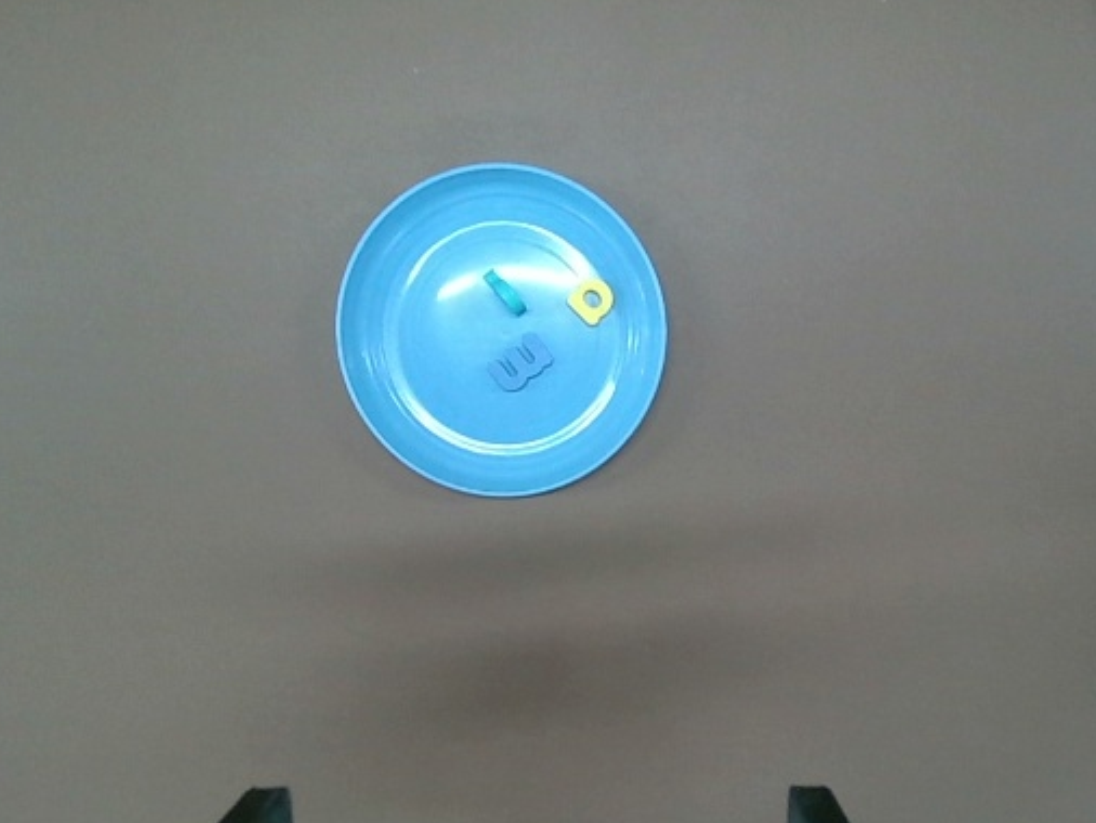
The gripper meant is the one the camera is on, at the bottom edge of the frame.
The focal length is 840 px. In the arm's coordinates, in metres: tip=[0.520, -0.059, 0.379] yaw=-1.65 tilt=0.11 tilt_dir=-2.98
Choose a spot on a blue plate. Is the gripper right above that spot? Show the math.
Blue plate: at (505, 390)
Going straight down, the gripper lands at: (564, 478)
Offset right in the picture ~ -0.035 m
Offset up in the picture ~ 0.053 m
Picture right, in the arm's axes = (cos(yaw), sin(yaw)) = (cos(-1.65), sin(-1.65)) = (-0.079, -0.997)
Picture up, in the arm's axes = (-sin(yaw), cos(yaw)) = (0.997, -0.079)
Move = offset right * picture right + offset up * picture up = -0.035 * (-0.079, -0.997) + 0.053 * (0.997, -0.079) = (0.056, 0.031) m
New position = tip + move = (0.520, -0.059) + (0.056, 0.031) = (0.576, -0.028) m
Distance to move = sqrt(0.056**2 + 0.031**2) = 0.064 m
Lined up (within 0.02 m)? 0.064 >= 0.02, so no
